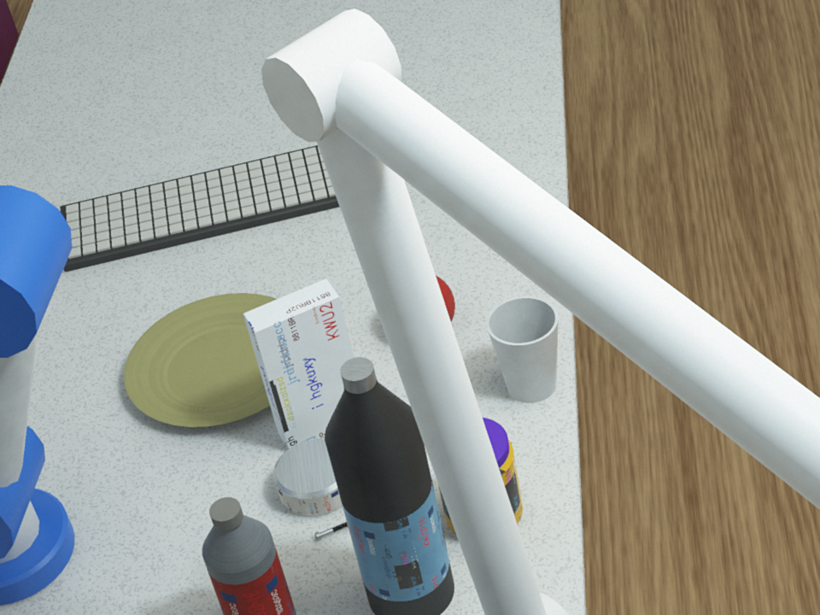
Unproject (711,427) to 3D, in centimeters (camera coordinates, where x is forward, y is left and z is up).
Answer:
(273.5, -48.2, -19.1)

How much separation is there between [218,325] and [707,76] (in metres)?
1.690

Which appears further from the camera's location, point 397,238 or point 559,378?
point 559,378

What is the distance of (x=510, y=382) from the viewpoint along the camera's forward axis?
1873 millimetres

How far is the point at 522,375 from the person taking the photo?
185.2cm

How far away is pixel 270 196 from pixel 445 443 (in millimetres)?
928

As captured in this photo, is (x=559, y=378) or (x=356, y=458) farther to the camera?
(x=559, y=378)

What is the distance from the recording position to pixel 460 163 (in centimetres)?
111.4

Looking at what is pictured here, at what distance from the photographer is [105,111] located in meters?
2.457

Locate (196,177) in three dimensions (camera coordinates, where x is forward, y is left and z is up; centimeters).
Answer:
(227.3, 28.2, 17.3)

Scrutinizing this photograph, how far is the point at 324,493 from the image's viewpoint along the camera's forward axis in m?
1.790

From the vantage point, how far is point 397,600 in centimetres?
165.7

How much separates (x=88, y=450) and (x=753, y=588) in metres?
1.050

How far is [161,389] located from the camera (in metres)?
1.987

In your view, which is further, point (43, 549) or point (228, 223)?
point (228, 223)

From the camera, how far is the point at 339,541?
178.1 centimetres

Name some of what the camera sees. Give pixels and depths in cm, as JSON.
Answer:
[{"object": "box", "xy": [301, 359], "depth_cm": 181.8}, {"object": "bottle", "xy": [244, 564], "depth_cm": 161.2}]

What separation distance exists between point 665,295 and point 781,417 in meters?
0.106
